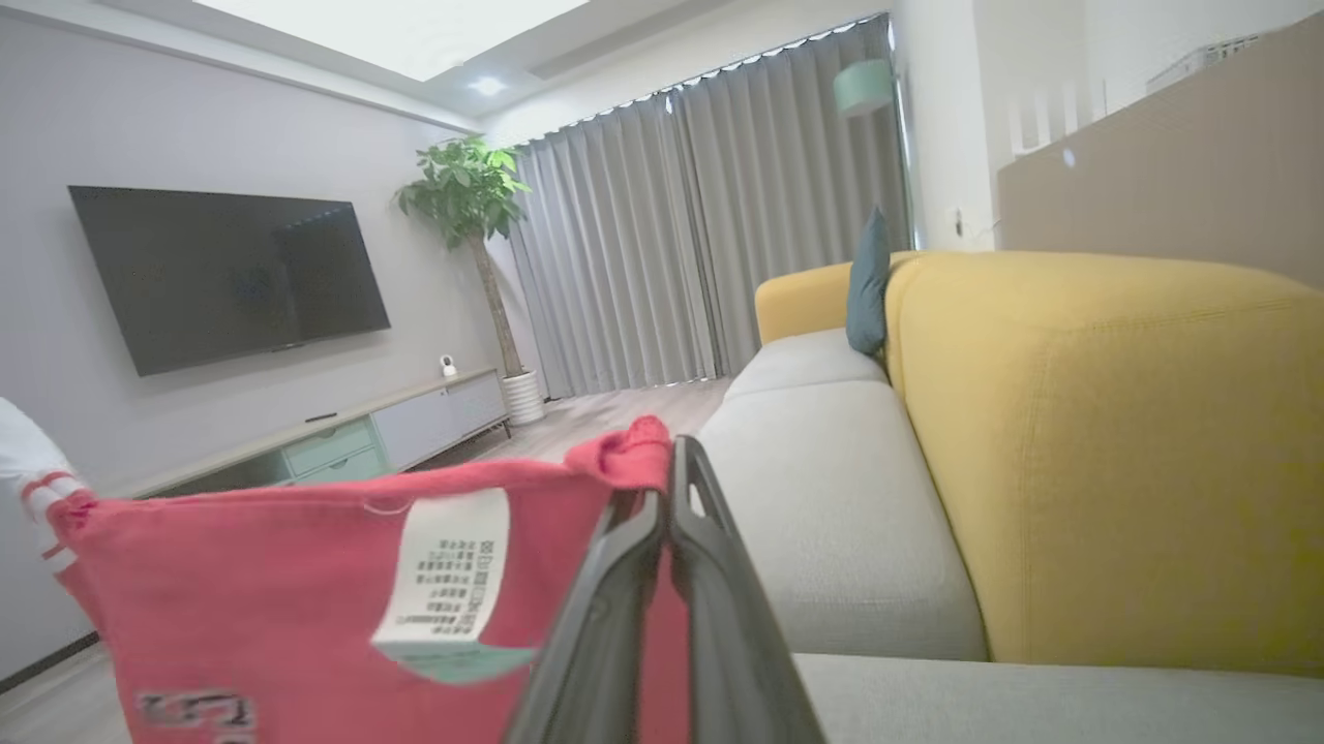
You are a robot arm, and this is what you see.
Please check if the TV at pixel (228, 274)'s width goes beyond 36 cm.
Yes.
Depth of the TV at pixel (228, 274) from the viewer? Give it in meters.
About 2.235 m from the camera.
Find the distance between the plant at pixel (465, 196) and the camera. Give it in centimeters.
About 333.1 cm from the camera.
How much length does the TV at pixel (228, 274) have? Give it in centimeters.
Roughly 122.9 cm at its longest.
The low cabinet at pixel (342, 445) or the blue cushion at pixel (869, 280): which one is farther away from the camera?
The low cabinet is deeper.
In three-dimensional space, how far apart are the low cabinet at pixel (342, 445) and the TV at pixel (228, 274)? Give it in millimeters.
It's about 914 mm.
